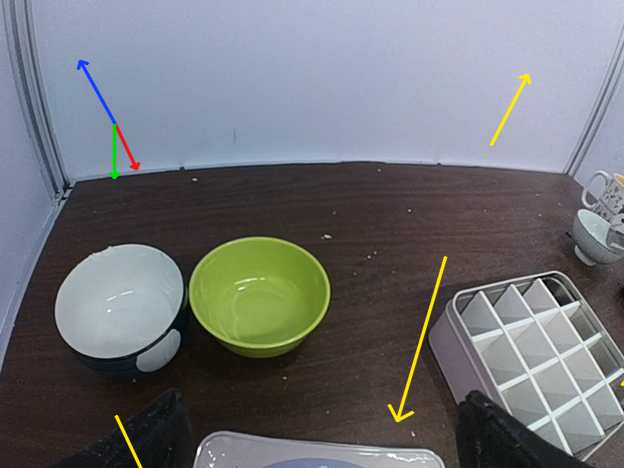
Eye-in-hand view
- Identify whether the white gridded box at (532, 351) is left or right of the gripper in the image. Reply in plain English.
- I'm going with right.
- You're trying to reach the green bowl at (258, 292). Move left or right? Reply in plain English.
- I'd say left.
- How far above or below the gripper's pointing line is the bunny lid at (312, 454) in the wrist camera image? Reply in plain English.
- Offset is 5.2 inches down.
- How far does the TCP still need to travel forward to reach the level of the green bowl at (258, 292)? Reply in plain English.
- Around 7.5 inches forward.
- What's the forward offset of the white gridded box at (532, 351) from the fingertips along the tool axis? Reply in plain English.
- Looks like 5.0 inches.
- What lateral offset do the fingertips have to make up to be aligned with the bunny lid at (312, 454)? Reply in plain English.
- That's 0.3 inches left.
